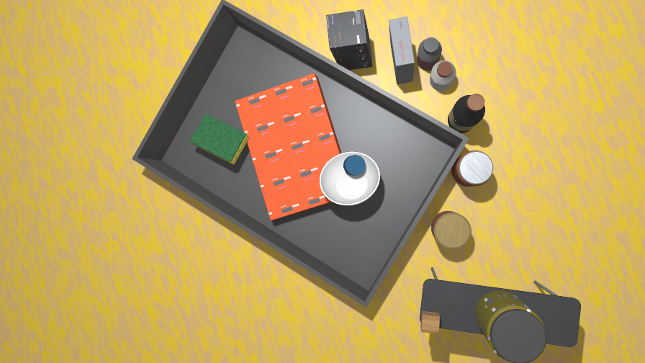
Q1. Depth estimate for the cylinder at (354, 165), please.
A1. about 43.1 inches

Q2. Depth estimate for the spot at pixel (68, 106), please.
A2. about 51.2 inches

Q3. Depth estimate for the block at (430, 322), please.
A3. about 36.3 inches

Q4. Depth estimate for the jar at (472, 168), please.
A4. about 40.1 inches

Q5. Depth estimate for the spot at pixel (445, 162), please.
A5. about 45.5 inches

Q6. Depth estimate for the box at (402, 50), please.
A6. about 39.6 inches

Q7. Does the camera see the spot at pixel (592, 78) at a greater distance than the spot at pixel (76, 148)?
A7. no

